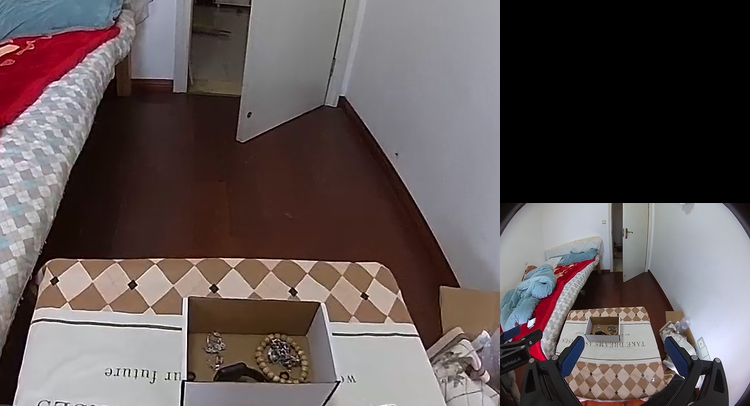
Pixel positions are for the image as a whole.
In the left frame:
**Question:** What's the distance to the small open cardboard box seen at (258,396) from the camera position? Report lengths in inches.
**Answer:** Estimated at 17.6 in.

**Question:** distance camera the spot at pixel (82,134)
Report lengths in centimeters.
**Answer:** 105.1 cm or so.

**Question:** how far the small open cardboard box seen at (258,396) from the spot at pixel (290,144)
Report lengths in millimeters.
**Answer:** About 1641 mm.

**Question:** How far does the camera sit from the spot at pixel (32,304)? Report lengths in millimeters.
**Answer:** Around 668 mm.

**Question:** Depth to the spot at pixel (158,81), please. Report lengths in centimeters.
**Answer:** Roughly 229.5 cm.

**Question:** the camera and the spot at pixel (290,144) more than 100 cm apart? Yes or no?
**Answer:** Yes.

